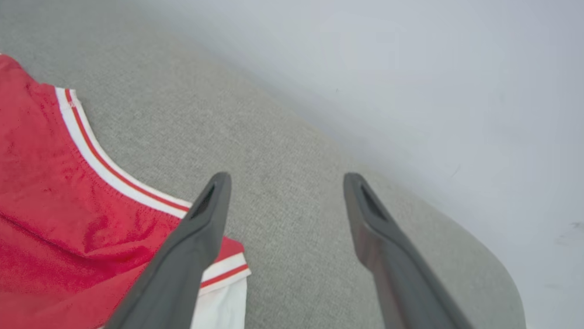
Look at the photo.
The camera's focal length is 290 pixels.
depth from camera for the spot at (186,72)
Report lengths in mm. 322 millimetres.
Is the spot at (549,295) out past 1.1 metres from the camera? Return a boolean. False
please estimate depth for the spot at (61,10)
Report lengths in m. 0.300 metres.
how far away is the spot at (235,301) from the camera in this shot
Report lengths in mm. 198 millimetres.
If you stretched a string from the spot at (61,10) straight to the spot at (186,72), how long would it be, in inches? 6.1 inches.
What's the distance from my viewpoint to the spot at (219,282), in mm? 192 millimetres.
